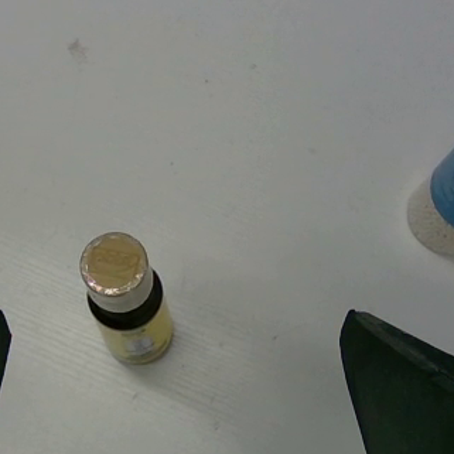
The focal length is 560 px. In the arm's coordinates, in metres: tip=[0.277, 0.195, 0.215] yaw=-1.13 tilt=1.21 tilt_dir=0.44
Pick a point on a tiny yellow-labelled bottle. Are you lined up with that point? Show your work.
Tiny yellow-labelled bottle: at (122, 296)
Where the gripper would land if it went straight down: (180, 395)
Error right in the image ≈ -0.021 m
Error up in the image ≈ 0.025 m
Image right, in the arm's axes = (cos(yaw), sin(yaw)) = (cos(-1.13), sin(-1.13)) = (0.427, -0.904)
Image up, in the arm's axes = (-sin(yaw), cos(yaw)) = (0.904, 0.427)
Move = error right × image right + error up × image up = -0.021 × (0.427, -0.904) + 0.025 × (0.904, 0.427) = (0.014, 0.030) m
Target = tip + move = (0.277, 0.195) + (0.014, 0.030) = (0.291, 0.225) m
Distance to move = √(0.014² + 0.030²) = 0.033 m
Lined up (within 0.02 m)? 0.033 ≥ 0.02, so no
